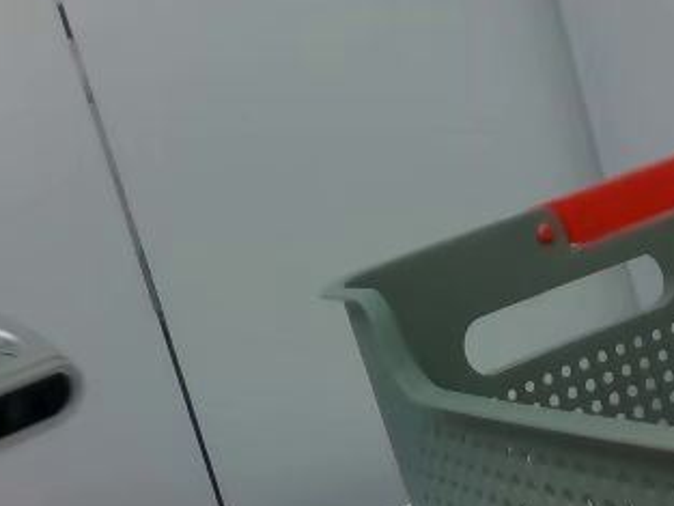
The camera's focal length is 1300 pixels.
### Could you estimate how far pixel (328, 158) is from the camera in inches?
35.1

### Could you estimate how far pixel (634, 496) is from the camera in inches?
13.6

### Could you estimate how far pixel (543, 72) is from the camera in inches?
36.3

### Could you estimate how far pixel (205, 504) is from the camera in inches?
35.1

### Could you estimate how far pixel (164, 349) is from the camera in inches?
34.5

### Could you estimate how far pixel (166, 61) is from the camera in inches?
33.9

